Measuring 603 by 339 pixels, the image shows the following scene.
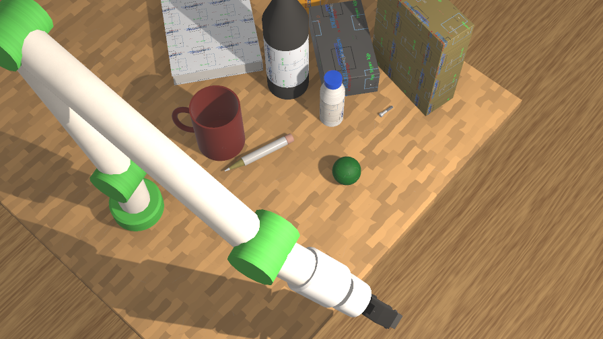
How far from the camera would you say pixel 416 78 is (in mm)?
1381

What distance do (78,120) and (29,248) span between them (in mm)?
1354

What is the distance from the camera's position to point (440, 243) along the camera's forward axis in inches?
91.16

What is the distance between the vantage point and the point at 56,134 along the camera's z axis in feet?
4.677

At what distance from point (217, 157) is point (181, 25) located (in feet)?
0.917

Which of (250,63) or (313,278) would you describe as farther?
(250,63)

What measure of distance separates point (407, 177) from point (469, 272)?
98.2cm

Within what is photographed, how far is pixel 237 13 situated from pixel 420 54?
0.381 metres

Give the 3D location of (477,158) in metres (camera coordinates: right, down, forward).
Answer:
(0.535, -0.034, 2.439)

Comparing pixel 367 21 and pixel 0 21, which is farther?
pixel 367 21

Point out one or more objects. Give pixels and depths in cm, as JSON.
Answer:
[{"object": "ball", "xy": [346, 170], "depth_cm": 133.4}, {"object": "mug", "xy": [215, 114], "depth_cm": 141.3}, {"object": "marker", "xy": [262, 151], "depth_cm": 138.8}, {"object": "box", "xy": [422, 48], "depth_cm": 130.3}]

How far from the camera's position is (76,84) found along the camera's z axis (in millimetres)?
968

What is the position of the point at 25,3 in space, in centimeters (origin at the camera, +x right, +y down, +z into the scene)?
(-33.1, -19.9, 96.3)

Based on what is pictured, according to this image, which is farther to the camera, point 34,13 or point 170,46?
point 170,46

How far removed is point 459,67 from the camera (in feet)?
4.448

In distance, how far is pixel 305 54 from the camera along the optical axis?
4.461 ft

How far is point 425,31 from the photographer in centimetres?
126.5

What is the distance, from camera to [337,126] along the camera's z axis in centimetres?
142.7
